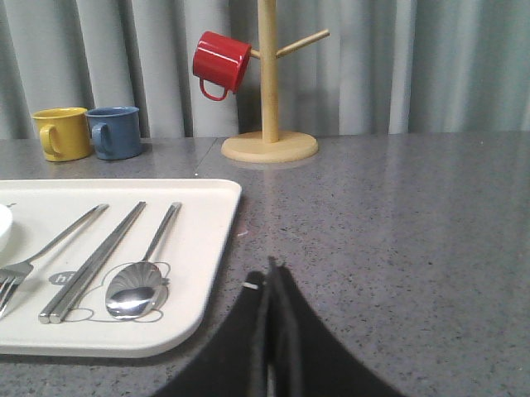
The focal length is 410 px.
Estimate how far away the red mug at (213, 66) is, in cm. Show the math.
True size: about 7.2 cm
Endpoints: (193, 59), (243, 76)
Size in pixels = sqrt((243 - 193)^2 + (76 - 59)^2) = 53 px
Depth = focal length * true size / size in pixels = 410 * 7.2 / 53 = 55.7 cm
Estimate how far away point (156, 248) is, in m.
0.351
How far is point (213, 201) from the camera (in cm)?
44.1
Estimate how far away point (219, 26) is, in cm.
65.8
